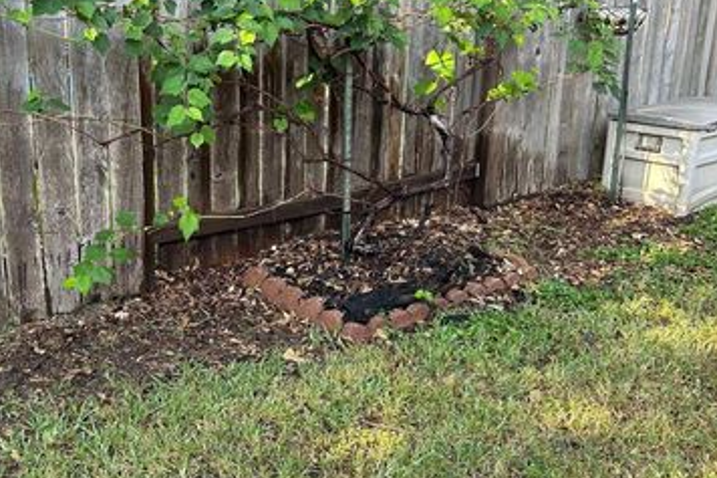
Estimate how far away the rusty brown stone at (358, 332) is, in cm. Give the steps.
Opposite edges: (341, 329), (372, 336)
Actual size: about 12.4 cm
Size in the image = sqrt((372 - 341)^2 + (336 - 329)^2) = 32 px
Focal length: about 800 px
Distance = focal length * actual size / size in the image = 800 * 12.4 / 32 = 310.0 cm
